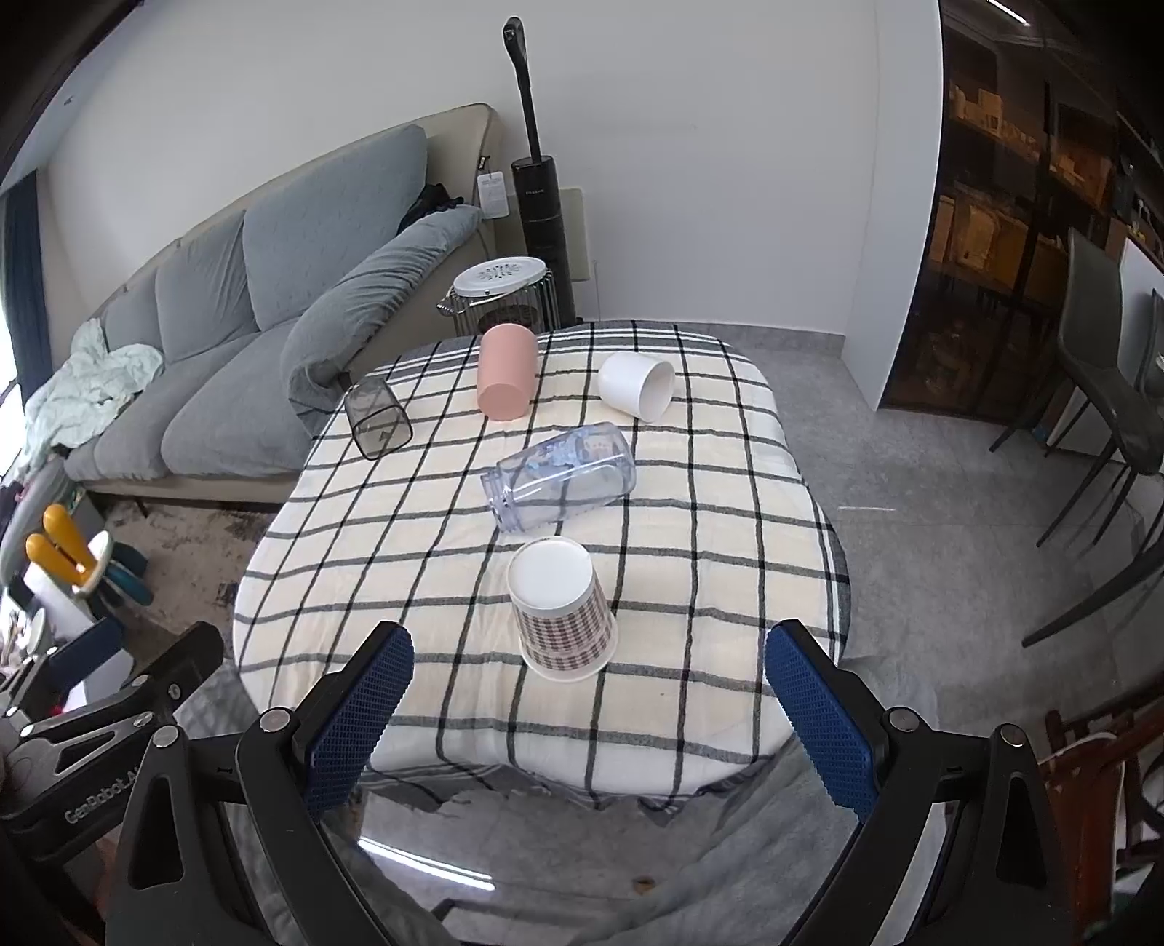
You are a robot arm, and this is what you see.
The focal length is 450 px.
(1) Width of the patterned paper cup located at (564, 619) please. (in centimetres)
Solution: 5.8
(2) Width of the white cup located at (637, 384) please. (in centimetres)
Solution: 8.6
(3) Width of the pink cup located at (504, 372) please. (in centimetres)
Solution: 6.9
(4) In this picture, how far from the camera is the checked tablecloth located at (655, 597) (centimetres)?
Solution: 34.8
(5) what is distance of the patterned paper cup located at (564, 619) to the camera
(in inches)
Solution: 10.1
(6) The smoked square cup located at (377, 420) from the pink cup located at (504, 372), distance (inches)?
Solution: 6.8
